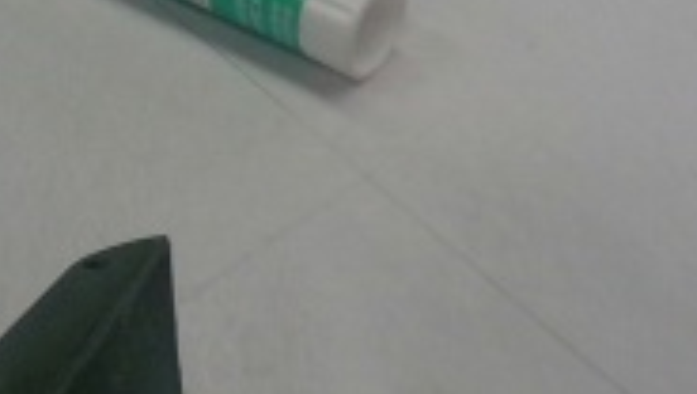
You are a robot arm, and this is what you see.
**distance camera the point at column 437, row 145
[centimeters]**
18.8 centimeters.

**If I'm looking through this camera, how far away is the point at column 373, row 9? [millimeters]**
186 millimeters.

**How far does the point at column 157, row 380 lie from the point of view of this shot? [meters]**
0.091 meters.

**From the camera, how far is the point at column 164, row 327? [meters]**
0.095 meters.

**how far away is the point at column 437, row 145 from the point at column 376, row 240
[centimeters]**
3.0 centimeters.

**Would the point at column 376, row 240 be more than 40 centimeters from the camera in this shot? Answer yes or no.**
No.

